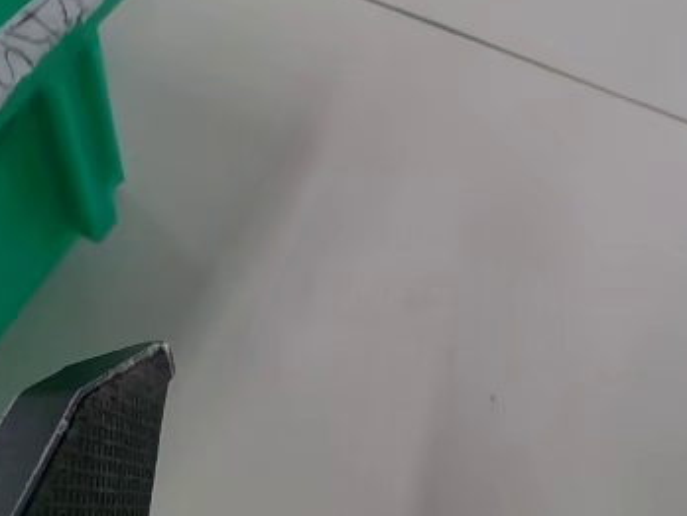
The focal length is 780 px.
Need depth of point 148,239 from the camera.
about 19.9 cm
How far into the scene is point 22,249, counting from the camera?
about 17.8 cm
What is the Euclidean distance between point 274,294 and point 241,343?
about 1.6 cm
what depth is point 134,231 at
about 19.9 cm
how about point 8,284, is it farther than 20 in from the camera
no
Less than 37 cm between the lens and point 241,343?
yes
